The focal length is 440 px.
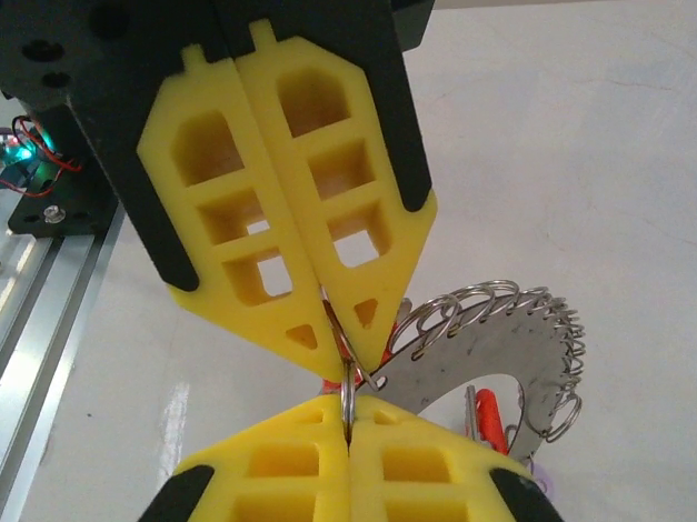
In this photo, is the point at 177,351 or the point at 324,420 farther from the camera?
the point at 177,351

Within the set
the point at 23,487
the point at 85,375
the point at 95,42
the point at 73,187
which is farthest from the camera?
the point at 73,187

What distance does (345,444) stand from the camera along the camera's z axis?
7.0cm

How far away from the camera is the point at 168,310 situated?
0.267 meters

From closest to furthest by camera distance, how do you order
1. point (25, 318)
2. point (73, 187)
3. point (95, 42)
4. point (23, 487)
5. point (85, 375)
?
1. point (95, 42)
2. point (23, 487)
3. point (85, 375)
4. point (25, 318)
5. point (73, 187)

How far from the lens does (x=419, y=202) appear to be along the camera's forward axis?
0.259 ft

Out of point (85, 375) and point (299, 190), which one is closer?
point (299, 190)

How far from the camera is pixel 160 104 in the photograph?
0.223 feet

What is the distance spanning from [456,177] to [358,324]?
275 mm

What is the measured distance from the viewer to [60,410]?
229mm

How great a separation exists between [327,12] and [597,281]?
265mm

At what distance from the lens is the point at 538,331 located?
0.444ft

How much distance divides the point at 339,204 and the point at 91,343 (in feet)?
0.782

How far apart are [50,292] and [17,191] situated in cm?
10.2

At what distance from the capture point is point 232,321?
8.0 centimetres

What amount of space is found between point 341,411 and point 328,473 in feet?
0.067

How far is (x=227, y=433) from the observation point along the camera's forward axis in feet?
0.720

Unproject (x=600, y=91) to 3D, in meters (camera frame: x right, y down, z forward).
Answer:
(0.237, -0.159, 0.409)

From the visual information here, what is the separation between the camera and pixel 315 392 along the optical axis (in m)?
0.232

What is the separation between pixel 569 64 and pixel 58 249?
48.9 cm

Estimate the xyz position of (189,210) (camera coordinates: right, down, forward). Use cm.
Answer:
(-2.7, -0.9, 7.3)

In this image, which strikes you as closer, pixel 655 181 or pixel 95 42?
pixel 95 42

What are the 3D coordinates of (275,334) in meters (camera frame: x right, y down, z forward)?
(-0.014, 0.014, 0.082)
